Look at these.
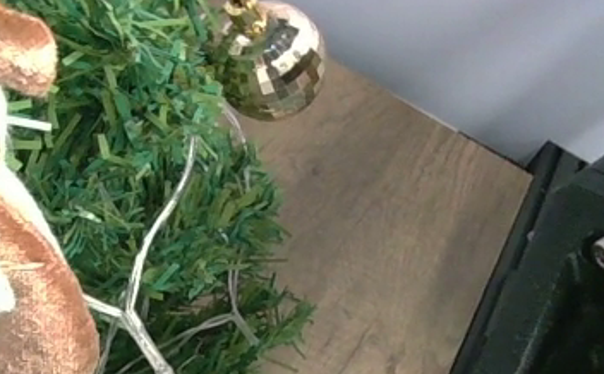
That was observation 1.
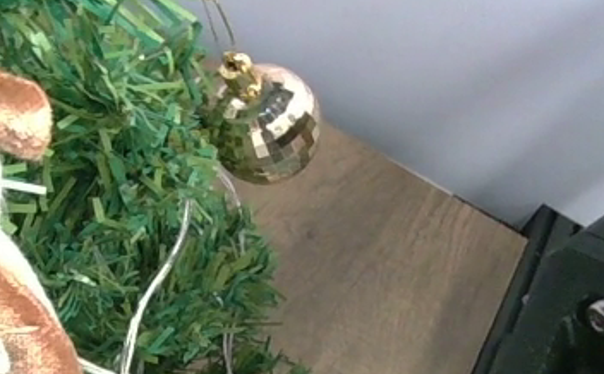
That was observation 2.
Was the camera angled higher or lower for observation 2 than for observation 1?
higher
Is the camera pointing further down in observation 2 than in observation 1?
no
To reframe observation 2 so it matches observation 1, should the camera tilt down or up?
down
